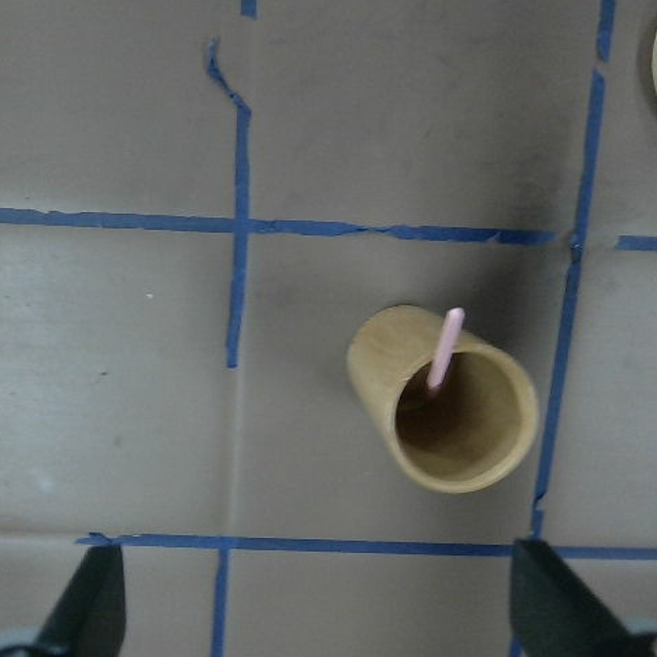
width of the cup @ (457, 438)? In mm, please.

About 78 mm, judging by the image.

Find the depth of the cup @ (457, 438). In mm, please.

Its depth is about 398 mm.

